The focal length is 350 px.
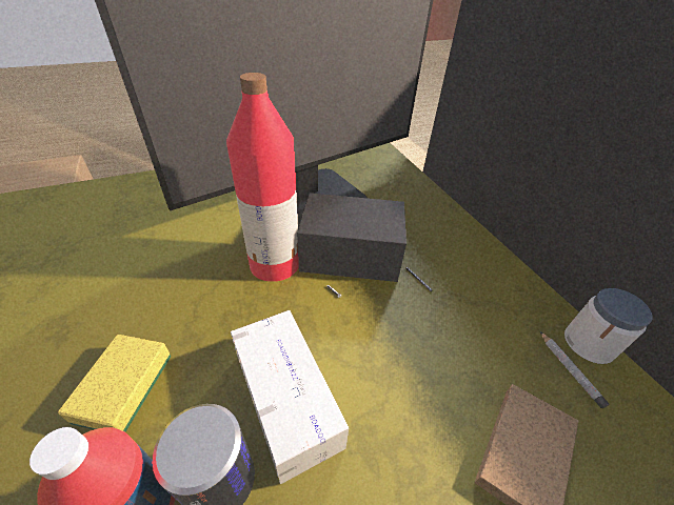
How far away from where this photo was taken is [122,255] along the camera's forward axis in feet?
2.06

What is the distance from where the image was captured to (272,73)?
1.839 feet

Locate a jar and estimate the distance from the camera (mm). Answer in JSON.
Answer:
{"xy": [608, 325], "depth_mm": 459}

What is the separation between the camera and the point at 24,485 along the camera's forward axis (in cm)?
37.3

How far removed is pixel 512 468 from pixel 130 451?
0.38 metres

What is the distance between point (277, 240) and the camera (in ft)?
1.76

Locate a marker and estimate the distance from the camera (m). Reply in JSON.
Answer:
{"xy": [575, 372], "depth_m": 0.482}

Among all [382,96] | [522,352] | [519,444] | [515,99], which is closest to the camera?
[519,444]

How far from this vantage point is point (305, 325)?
534mm

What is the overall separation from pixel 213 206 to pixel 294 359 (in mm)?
445

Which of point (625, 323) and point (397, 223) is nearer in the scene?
point (625, 323)

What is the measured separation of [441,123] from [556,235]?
472mm

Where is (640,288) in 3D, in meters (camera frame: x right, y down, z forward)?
(0.560, 0.067, 0.651)

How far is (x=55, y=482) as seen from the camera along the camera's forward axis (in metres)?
0.25

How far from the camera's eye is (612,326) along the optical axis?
17.99 inches

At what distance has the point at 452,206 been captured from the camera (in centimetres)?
77.7

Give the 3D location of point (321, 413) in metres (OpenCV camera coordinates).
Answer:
(-0.016, 0.173, 0.377)

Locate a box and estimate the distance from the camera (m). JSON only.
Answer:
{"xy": [528, 451], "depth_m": 0.395}

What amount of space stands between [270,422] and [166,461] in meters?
0.10

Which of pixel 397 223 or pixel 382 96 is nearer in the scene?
pixel 397 223
